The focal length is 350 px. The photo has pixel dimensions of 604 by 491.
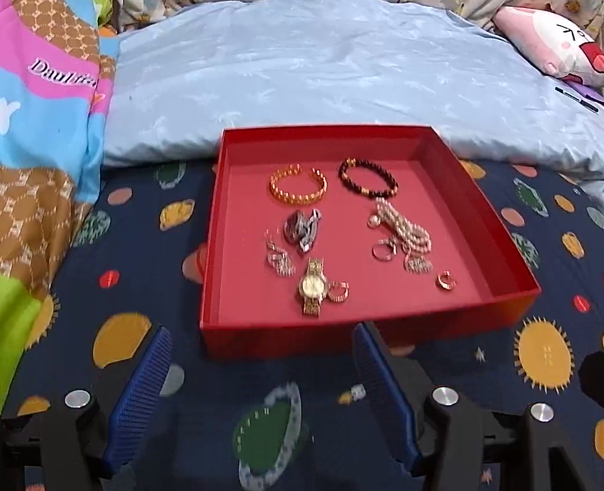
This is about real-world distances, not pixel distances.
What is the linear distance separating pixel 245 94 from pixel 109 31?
0.488 metres

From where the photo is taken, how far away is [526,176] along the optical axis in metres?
0.414

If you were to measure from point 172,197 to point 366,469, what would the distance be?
31.0 cm

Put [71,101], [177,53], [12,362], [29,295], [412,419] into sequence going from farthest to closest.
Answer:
[177,53] → [71,101] → [29,295] → [12,362] → [412,419]

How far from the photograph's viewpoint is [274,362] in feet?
0.760

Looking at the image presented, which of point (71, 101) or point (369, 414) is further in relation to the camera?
point (71, 101)

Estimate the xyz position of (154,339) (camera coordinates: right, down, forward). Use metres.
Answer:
(-0.046, 0.030, 0.102)

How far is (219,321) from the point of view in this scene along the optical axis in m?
0.251

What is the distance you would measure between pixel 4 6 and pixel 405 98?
2.080ft

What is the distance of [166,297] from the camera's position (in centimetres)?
26.5

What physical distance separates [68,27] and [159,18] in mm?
582

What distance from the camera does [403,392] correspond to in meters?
0.081

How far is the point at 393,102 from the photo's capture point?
0.453 m

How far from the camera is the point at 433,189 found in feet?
1.228

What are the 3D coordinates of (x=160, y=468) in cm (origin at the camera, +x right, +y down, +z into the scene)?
(-8.2, 13.9, 17.4)

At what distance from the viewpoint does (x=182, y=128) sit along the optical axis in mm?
376

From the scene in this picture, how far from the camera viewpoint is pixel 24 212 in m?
0.259

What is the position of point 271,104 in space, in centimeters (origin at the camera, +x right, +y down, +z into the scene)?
(-3.7, -18.2, 43.0)

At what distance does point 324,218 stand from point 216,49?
48.1cm

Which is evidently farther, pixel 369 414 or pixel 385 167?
pixel 385 167

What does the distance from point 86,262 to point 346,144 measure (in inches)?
11.80

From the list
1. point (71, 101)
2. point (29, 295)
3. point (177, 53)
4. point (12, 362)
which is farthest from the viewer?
point (177, 53)

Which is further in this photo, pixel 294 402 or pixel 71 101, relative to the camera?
pixel 71 101
